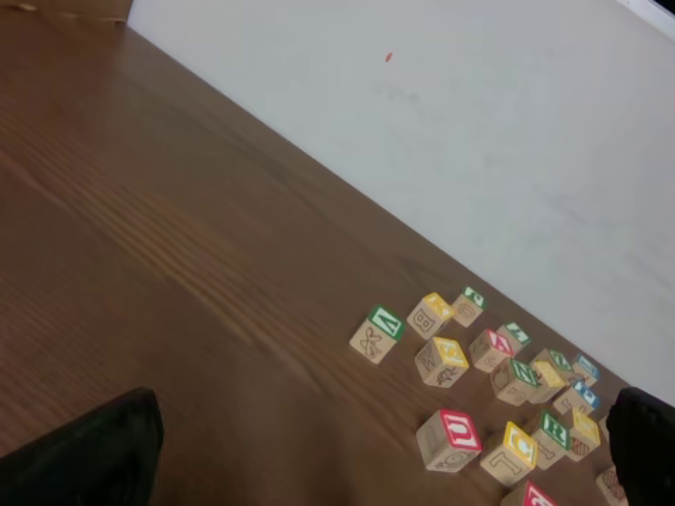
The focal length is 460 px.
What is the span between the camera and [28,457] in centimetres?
7.2

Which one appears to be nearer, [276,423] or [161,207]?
[276,423]

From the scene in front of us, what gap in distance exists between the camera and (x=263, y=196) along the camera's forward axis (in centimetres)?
49.6

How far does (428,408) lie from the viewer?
1.190 feet

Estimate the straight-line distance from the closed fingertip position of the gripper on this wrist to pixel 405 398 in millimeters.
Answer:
280

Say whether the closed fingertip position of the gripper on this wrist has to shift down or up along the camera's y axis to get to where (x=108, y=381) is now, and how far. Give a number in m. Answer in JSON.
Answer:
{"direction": "down", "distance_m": 0.036}

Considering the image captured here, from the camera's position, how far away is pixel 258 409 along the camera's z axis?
0.289 metres

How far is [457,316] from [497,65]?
299 mm

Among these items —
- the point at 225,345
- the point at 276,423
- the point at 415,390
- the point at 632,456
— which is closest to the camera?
the point at 632,456

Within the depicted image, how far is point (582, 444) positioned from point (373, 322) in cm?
22.8

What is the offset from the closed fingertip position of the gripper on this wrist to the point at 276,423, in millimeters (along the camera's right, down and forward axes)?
(-45, 72, 192)

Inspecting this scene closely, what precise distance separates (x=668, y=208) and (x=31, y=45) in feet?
2.387

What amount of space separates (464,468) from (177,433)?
0.675 ft

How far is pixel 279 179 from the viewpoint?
1.786 ft

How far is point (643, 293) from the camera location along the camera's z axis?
0.551m

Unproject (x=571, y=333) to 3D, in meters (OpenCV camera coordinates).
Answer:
(0.325, 0.113, 0.605)

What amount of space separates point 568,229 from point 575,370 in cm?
17.7

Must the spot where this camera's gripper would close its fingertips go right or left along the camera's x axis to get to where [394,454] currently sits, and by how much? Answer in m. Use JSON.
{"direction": "right", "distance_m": 0.031}

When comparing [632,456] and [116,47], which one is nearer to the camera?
[632,456]

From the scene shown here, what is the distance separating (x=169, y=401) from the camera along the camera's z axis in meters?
0.266

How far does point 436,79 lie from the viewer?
0.553 meters

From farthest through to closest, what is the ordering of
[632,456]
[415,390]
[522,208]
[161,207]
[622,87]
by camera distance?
[522,208], [622,87], [161,207], [415,390], [632,456]

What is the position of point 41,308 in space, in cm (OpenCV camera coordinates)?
(-16.7, 3.2, 27.4)

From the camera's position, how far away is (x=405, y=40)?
1.806 feet

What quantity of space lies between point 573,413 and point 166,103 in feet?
1.806

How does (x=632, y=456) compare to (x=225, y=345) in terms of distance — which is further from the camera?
(x=225, y=345)

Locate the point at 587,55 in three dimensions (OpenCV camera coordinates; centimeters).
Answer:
(28.0, -22.2, 48.6)
